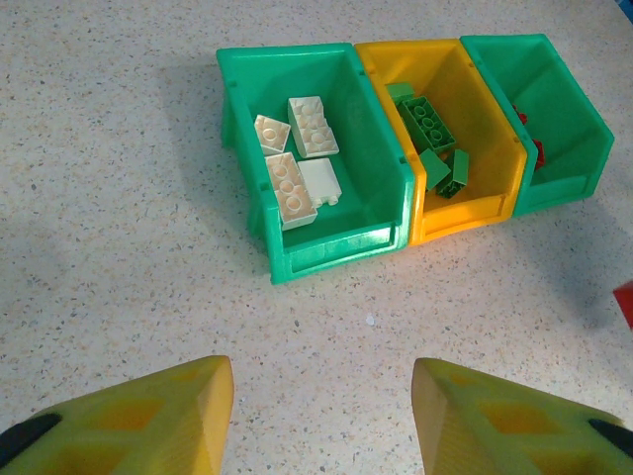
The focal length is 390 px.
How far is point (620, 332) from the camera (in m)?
0.387
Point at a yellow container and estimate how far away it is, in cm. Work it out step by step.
Position in the image: (440, 71)
Edges: (424, 40), (475, 226)
Size in pixels = sqrt((475 - 424)^2 + (226 - 40)^2) = 193 px
True size: about 18.4 cm
Distance from the camera = focal length * true size / size in pixels = 390 * 18.4 / 193 = 37.2 cm
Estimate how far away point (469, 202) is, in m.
0.341
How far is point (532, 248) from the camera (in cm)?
40.0
